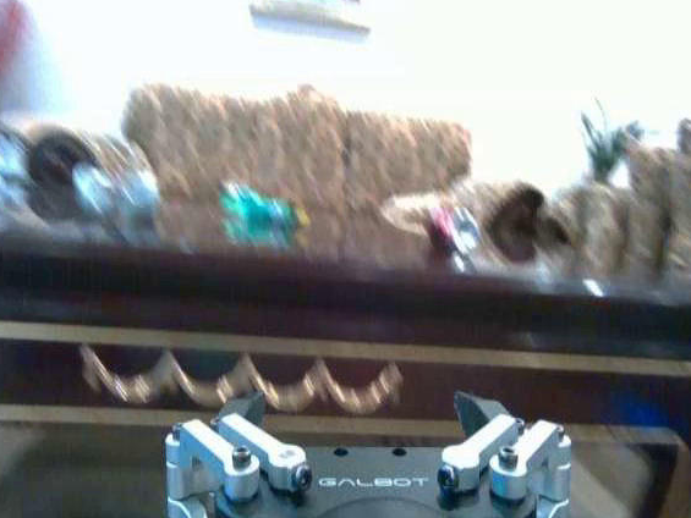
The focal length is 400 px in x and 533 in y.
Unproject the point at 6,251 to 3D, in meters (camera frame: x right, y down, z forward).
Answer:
(-0.429, -0.007, 0.493)

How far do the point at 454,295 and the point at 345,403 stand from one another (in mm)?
203

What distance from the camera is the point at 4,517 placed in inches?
32.97

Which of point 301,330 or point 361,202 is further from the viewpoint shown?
point 361,202

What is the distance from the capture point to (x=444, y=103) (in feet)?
8.92

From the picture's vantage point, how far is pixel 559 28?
2754 millimetres

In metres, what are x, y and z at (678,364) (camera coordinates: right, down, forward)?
(0.545, 0.130, 0.648)

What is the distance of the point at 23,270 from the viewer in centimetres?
50.2

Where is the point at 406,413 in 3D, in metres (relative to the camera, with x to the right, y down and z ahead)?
(0.095, 0.180, 0.612)

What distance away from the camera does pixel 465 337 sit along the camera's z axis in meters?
0.59

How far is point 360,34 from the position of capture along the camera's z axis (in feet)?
8.58

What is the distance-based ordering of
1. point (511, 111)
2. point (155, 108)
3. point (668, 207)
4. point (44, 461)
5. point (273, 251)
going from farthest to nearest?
1. point (511, 111)
2. point (155, 108)
3. point (668, 207)
4. point (44, 461)
5. point (273, 251)

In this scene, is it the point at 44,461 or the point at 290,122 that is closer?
the point at 44,461

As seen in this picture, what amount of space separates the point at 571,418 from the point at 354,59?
2330 mm

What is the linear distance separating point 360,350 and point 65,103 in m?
2.69

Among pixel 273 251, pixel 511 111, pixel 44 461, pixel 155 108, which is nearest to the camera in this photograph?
pixel 273 251

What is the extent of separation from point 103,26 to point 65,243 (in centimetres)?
247.7

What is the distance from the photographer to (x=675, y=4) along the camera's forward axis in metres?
2.83

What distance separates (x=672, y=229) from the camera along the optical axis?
4.716ft

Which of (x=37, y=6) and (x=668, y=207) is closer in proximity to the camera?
(x=668, y=207)

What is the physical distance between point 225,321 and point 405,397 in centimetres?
28.3

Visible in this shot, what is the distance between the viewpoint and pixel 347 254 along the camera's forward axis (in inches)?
22.32

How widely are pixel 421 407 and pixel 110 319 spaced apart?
463 mm
